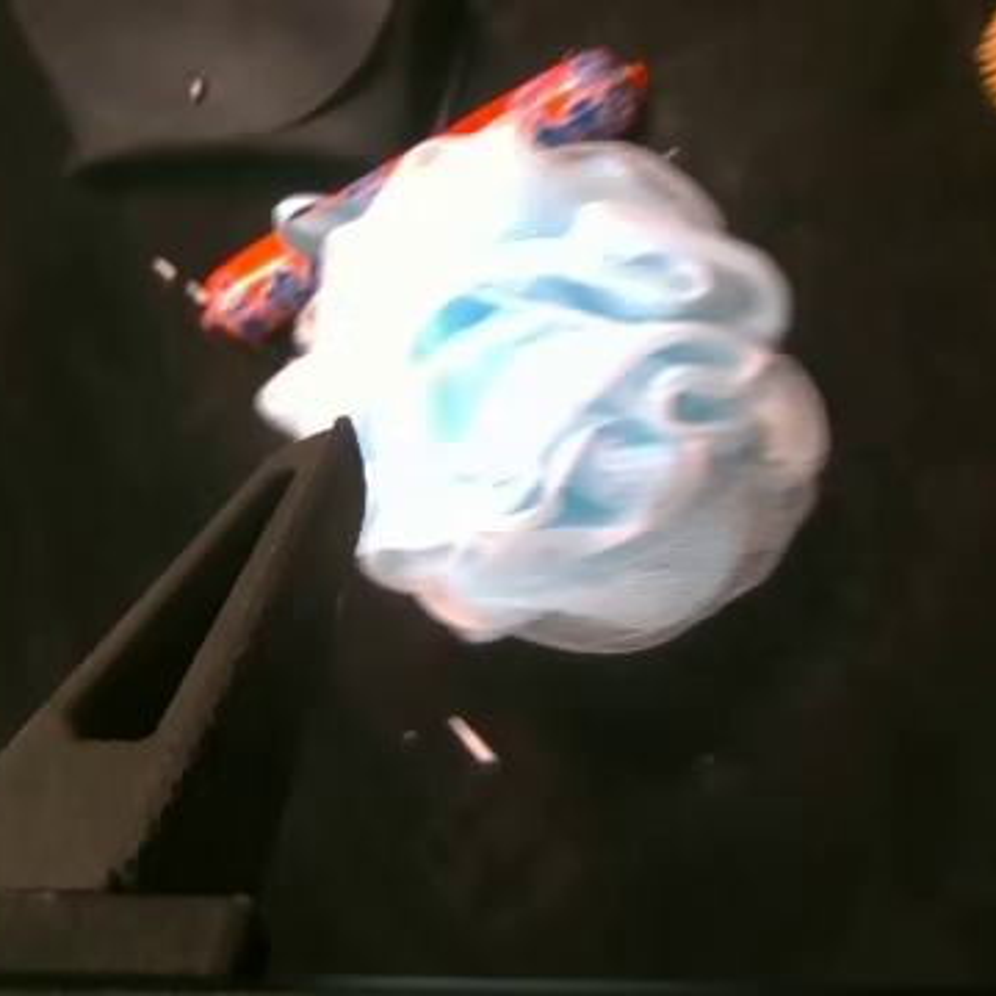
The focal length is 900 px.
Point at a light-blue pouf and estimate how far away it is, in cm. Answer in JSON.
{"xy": [568, 388], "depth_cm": 19.8}
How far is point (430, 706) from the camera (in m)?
0.313
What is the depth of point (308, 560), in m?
0.107
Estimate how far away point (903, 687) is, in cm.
27.3
